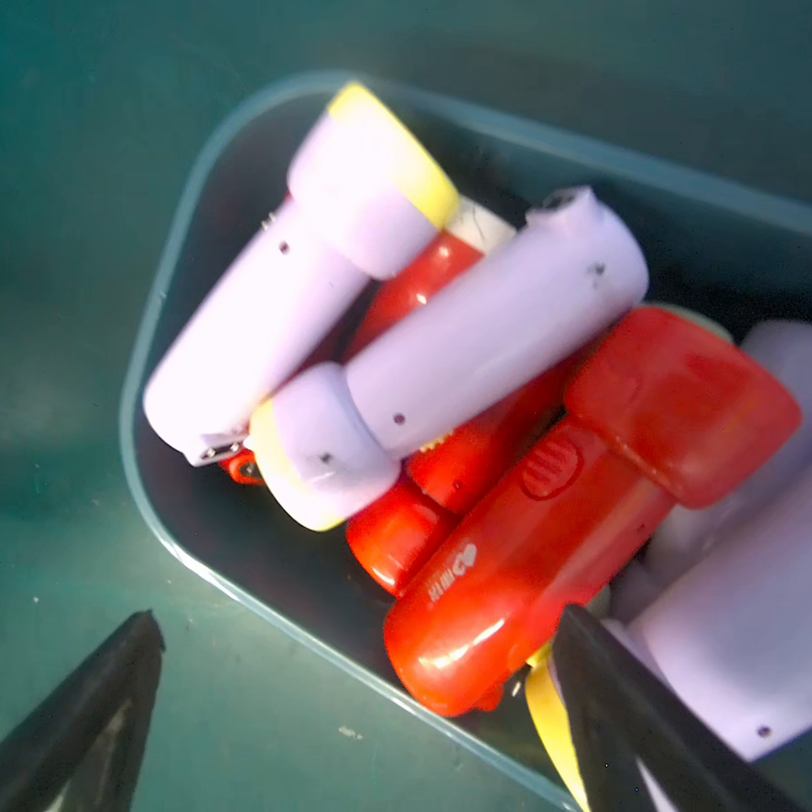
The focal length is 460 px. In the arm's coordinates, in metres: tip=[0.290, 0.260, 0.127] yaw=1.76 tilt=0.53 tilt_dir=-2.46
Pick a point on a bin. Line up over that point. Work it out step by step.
Bin: pixel (751, 258)
Going straight down, the gripper lands at: (405, 549)
Gap right in the image ~ 0.098 m
Gap up in the image ~ 0.087 m
Image right, in the arm's axes = (cos(yaw), sin(yaw)) = (cos(1.76), sin(1.76)) = (-0.188, 0.982)
Image up, in the arm's axes = (-sin(yaw), cos(yaw)) = (-0.982, -0.188)
Move = gap right * image right + gap up * image up = 0.098 * (-0.188, 0.982) + 0.087 * (-0.982, -0.188) = (-0.104, 0.080) m
New position = tip + move = (0.290, 0.260) + (-0.104, 0.080) = (0.186, 0.340) m
Distance to move = sqrt((-0.104)**2 + 0.080**2) = 0.131 m
Already lined up (within 0.02 m)? 0.131 >= 0.02, so no
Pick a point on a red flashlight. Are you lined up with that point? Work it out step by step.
Red flashlight: pixel (683, 415)
Going straight down, the gripper lands at: (405, 549)
Gap right in the image ~ 0.071 m
Gap up in the image ~ 0.045 m
Image right, in the arm's axes = (cos(yaw), sin(yaw)) = (cos(1.76), sin(1.76)) = (-0.188, 0.982)
Image up, in the arm's axes = (-sin(yaw), cos(yaw)) = (-0.982, -0.188)
Move = gap right * image right + gap up * image up = 0.071 * (-0.188, 0.982) + 0.045 * (-0.982, -0.188) = (-0.058, 0.061) m
New position = tip + move = (0.290, 0.260) + (-0.058, 0.061) = (0.232, 0.321) m
Distance to move = sqrt((-0.058)**2 + 0.061**2) = 0.084 m
Lined up (within 0.02 m)? 0.084 >= 0.02, so no
